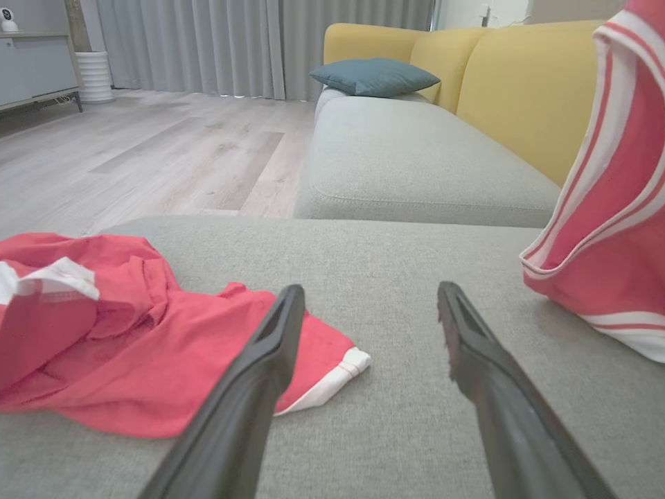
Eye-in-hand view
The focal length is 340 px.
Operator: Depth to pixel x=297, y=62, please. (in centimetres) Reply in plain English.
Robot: Depth: 340.1 centimetres.
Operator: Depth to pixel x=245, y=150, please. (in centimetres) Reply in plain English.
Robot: Depth: 194.3 centimetres.
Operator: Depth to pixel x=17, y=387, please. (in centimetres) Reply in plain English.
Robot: Depth: 19.5 centimetres.
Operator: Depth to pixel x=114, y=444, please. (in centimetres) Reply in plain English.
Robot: Depth: 18.8 centimetres.
